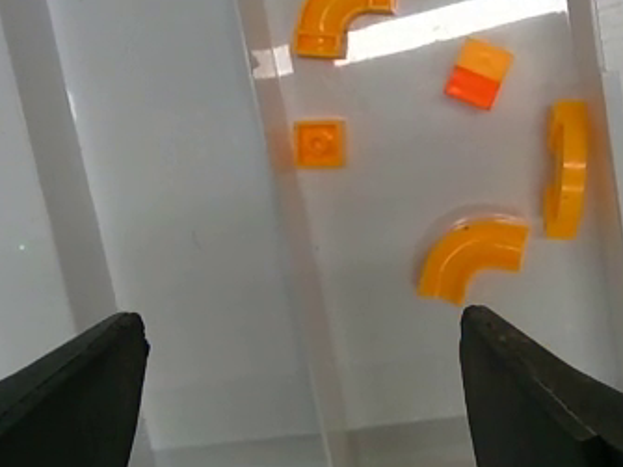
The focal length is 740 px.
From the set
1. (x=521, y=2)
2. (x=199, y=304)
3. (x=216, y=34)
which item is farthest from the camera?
(x=199, y=304)

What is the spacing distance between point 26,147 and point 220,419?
0.419 ft

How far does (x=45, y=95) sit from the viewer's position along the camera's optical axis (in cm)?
27.4

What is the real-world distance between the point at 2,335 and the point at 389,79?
0.607 feet

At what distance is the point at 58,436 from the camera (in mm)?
103

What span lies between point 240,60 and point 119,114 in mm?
50

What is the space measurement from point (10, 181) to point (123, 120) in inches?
2.12

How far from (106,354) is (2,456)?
0.039 metres

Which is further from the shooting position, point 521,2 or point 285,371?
point 285,371

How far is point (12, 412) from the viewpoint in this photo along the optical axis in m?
0.093

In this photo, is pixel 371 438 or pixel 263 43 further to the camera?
pixel 371 438

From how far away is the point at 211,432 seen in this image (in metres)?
0.288

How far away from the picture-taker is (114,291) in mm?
285

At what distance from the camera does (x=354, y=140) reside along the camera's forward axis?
0.838 ft

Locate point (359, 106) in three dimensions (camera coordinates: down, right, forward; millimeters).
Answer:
(-44, 17, 253)

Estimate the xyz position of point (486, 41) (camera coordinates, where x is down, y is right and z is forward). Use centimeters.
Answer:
(-6.3, 5.8, 24.1)

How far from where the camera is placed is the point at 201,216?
272mm

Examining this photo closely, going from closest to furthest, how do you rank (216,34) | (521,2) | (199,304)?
1. (521,2)
2. (216,34)
3. (199,304)

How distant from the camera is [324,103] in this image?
10.05 inches

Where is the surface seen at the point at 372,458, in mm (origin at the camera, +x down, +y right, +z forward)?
(85, 23, 276)

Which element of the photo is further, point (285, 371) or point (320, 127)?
point (285, 371)

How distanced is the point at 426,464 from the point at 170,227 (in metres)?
0.129

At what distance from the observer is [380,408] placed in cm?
27.2
